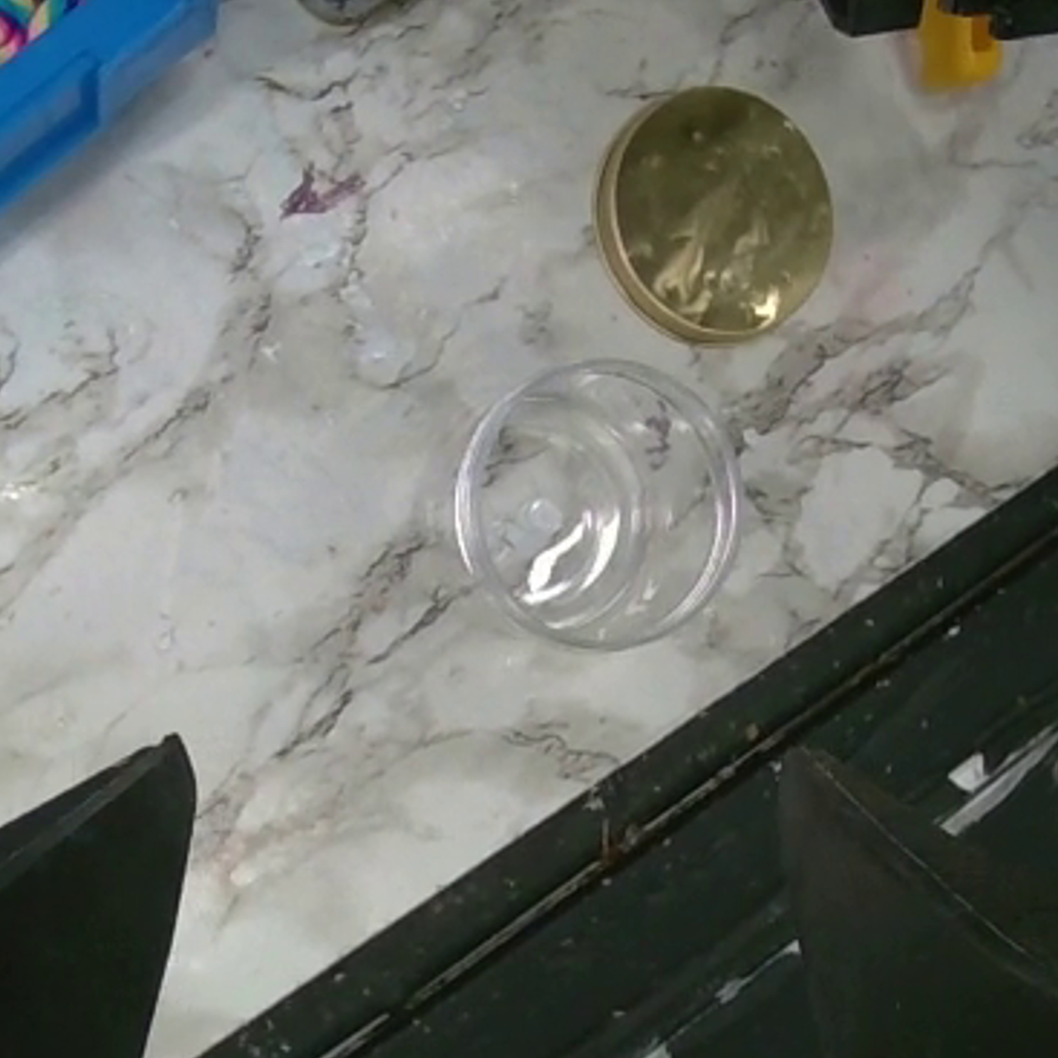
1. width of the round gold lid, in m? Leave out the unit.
0.082
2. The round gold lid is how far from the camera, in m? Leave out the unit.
0.375
